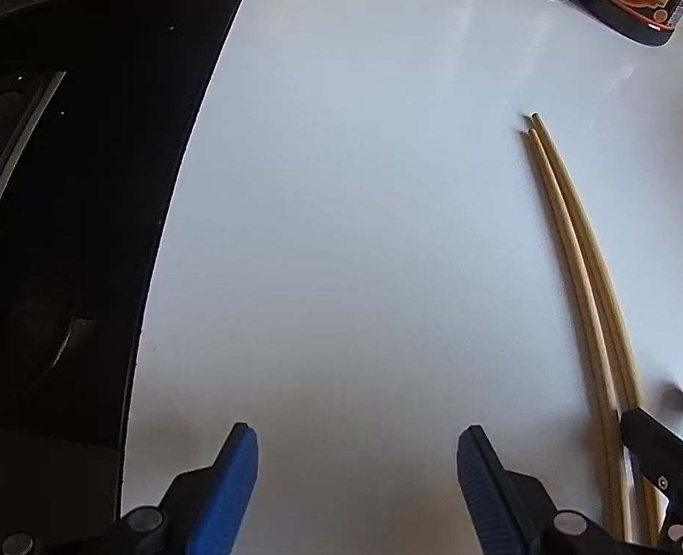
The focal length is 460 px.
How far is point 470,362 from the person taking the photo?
0.541 ft

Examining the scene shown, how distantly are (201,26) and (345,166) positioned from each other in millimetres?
156

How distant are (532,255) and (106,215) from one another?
19.2cm

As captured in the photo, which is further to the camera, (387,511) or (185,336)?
(185,336)

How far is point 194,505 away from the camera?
0.081m

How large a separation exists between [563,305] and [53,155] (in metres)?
0.263

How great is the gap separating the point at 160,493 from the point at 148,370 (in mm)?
46

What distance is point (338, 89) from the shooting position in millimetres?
227

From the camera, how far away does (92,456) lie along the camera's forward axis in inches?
5.52

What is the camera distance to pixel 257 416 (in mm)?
152

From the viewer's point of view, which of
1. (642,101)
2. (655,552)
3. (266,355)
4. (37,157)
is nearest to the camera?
(655,552)

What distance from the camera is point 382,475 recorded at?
145 millimetres

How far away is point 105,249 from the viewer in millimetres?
179

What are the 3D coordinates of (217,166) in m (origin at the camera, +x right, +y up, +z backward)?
(-0.057, 0.051, -0.199)

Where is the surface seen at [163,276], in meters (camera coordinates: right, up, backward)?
(-0.072, 0.001, -0.174)

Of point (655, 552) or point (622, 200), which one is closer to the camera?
point (655, 552)

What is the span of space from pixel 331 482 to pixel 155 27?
29.2 centimetres

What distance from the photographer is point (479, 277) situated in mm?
182

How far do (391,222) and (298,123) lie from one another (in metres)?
0.071

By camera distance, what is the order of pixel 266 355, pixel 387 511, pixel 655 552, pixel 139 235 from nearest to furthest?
pixel 655 552 → pixel 387 511 → pixel 266 355 → pixel 139 235

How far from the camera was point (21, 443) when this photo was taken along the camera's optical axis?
139 mm

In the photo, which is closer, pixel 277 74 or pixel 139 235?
pixel 139 235

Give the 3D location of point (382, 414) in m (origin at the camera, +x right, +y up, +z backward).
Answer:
(0.014, -0.048, -0.155)
